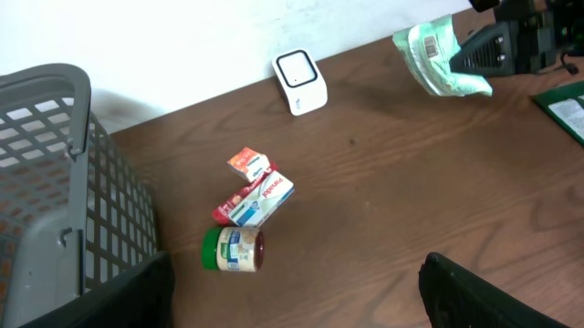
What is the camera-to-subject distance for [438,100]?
2.160 ft

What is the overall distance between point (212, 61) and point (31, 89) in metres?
0.343

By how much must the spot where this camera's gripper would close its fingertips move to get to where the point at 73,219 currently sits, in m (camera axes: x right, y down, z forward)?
(-0.203, 0.017, 0.175)

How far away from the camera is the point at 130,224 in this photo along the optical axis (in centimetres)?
39.4

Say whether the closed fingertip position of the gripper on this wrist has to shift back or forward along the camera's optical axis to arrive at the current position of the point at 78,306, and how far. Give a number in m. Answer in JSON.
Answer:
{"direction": "back", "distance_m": 0.034}

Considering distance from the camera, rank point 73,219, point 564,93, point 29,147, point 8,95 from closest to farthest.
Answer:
point 73,219, point 8,95, point 29,147, point 564,93

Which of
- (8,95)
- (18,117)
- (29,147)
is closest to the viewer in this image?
(8,95)

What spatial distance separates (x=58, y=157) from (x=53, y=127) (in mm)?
70

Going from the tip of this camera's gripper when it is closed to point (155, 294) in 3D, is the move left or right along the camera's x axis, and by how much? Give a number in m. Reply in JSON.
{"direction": "left", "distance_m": 0.040}

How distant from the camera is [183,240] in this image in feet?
1.744

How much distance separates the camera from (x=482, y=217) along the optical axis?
507 mm

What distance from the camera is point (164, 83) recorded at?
25.54 inches

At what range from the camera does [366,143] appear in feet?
2.005

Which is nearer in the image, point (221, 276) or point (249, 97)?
point (221, 276)

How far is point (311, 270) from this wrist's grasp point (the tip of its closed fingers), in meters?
0.414

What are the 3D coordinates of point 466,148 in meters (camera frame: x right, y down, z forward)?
(0.341, -0.031, 0.584)

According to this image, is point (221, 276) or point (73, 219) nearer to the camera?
point (73, 219)

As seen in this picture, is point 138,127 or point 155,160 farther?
point 138,127

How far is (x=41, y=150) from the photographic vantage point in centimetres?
44.3

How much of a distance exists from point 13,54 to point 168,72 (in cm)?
24.7

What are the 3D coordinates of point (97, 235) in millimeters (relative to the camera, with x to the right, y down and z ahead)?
(-200, 72, 297)

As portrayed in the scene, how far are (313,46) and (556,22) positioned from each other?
18.76 inches

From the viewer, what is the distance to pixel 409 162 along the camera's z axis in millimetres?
578

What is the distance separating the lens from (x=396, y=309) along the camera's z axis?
0.442 metres

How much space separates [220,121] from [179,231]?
26.5cm

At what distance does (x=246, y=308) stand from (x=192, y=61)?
50.2cm

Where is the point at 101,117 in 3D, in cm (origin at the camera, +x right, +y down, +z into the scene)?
(-42.7, -10.5, 65.0)
